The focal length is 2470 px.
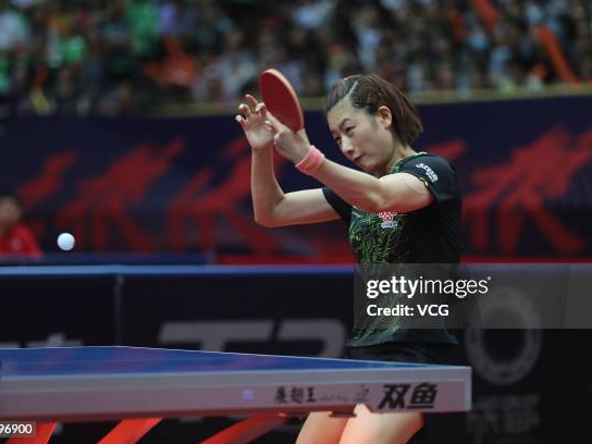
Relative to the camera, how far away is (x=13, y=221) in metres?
21.8

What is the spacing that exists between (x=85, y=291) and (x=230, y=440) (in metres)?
5.88

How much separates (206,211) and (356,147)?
17794mm

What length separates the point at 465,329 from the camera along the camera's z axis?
14181 millimetres

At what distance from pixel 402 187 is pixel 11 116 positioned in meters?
20.0

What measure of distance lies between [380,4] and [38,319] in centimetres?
1673

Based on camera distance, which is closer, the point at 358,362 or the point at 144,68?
the point at 358,362

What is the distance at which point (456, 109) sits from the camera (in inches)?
936

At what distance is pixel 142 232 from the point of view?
26436 mm

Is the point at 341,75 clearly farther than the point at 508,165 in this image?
Yes

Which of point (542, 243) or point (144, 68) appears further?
point (144, 68)

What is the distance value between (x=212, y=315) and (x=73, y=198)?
42.2 feet

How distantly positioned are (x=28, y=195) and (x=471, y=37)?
5.12m

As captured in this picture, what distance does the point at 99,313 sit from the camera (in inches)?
538

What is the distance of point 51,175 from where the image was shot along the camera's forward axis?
2703cm

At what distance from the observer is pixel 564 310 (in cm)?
1447

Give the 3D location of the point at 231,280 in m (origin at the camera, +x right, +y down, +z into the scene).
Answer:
(-0.37, 0.34, 14.23)

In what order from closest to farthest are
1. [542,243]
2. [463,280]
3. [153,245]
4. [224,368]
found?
[224,368]
[463,280]
[542,243]
[153,245]

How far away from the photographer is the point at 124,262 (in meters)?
24.1

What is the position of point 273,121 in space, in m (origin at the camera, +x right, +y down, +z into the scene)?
(-0.07, -0.30, 7.43)

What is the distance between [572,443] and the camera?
1438 cm

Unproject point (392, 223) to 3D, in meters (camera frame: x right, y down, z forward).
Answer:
(0.32, 0.01, 8.09)

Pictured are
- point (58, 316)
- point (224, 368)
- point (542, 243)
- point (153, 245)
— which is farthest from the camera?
point (153, 245)
